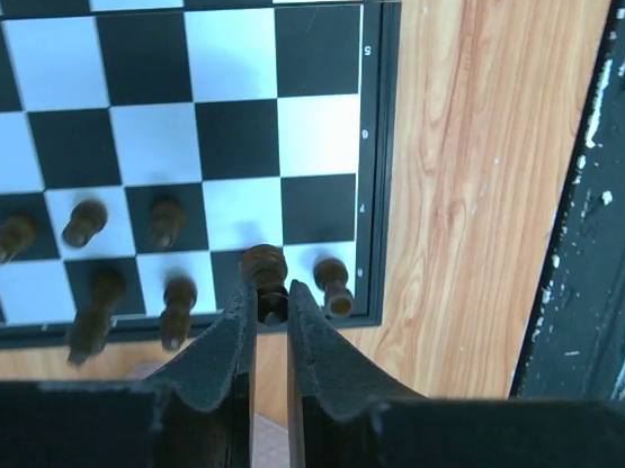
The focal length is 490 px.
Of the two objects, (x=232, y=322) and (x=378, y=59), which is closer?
(x=232, y=322)

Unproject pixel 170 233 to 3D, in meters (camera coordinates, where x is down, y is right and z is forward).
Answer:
(0.000, -0.065, 0.218)

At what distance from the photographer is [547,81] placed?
241mm

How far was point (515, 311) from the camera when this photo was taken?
29.8 centimetres

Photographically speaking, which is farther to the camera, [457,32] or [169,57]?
[457,32]

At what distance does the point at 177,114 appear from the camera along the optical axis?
205 millimetres

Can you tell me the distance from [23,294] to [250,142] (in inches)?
5.38

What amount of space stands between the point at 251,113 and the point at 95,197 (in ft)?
0.267

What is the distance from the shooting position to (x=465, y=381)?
318mm

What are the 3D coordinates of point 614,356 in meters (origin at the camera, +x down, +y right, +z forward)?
(0.078, 0.191, 0.321)

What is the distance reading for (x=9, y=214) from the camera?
21.3cm

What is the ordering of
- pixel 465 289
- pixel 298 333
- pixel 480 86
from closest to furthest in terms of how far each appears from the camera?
1. pixel 298 333
2. pixel 480 86
3. pixel 465 289

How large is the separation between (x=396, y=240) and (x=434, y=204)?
0.027 metres

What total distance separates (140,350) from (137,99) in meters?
0.150

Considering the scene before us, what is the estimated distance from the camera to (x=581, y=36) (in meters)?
0.235

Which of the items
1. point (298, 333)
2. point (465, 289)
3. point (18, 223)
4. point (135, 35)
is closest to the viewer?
point (298, 333)

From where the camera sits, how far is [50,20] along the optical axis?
0.183 metres

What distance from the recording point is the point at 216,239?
0.760 ft

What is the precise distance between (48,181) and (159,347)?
0.117 metres

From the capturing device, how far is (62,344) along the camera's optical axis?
0.246 m

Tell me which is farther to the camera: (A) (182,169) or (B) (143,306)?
(B) (143,306)

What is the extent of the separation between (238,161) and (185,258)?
55mm

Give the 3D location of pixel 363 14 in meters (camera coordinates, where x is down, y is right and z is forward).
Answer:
(-0.089, 0.020, 0.199)
